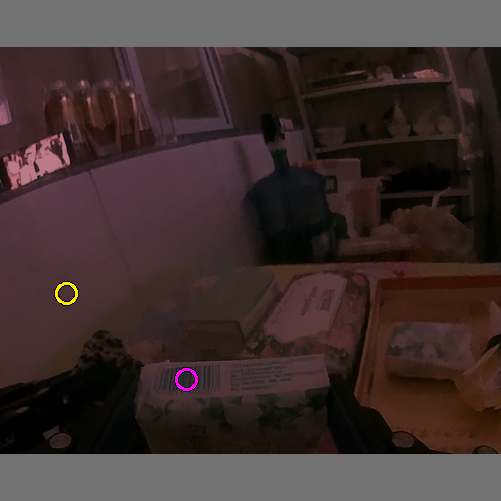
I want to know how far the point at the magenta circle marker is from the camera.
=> 10.4 cm
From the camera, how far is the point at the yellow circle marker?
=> 45.1 cm
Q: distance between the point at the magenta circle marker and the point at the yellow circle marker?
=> 44.9 cm
